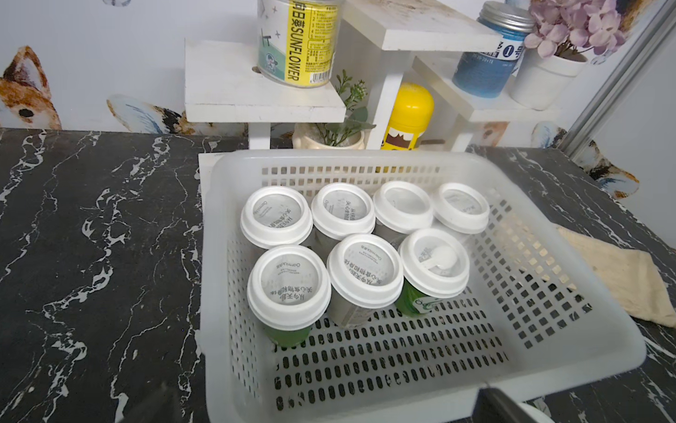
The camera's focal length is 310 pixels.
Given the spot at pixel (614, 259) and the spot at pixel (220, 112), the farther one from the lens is the spot at pixel (614, 259).
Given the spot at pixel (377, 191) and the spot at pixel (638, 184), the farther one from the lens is the spot at pixel (638, 184).
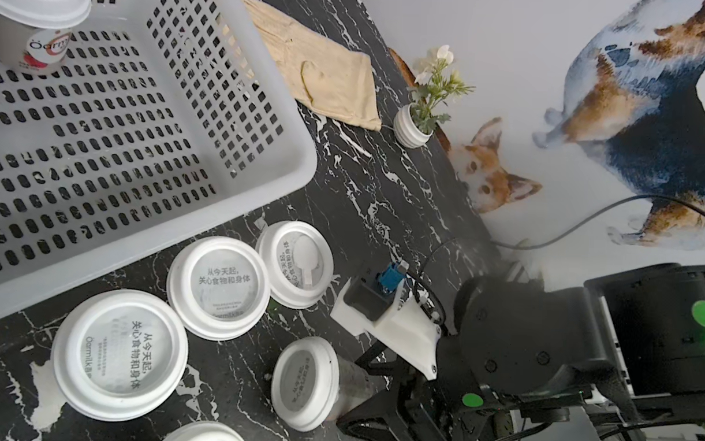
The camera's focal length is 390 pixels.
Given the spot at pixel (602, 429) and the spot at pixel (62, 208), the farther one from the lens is the spot at pixel (602, 429).
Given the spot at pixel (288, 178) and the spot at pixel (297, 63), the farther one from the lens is the spot at pixel (297, 63).
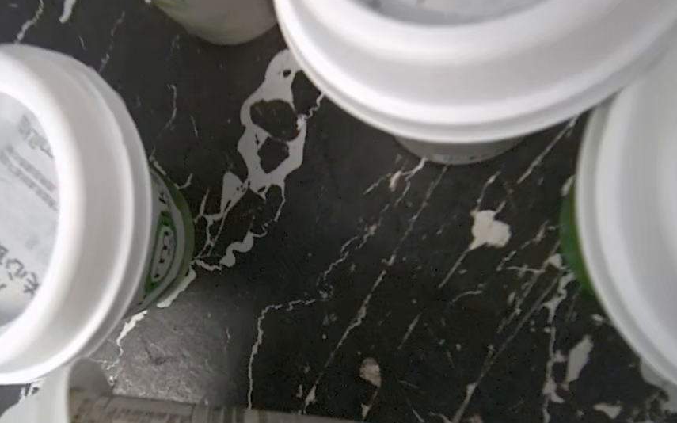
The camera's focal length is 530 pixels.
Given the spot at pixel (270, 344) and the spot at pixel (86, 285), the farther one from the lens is the spot at pixel (270, 344).
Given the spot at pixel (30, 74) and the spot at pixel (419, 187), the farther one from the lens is the spot at pixel (419, 187).
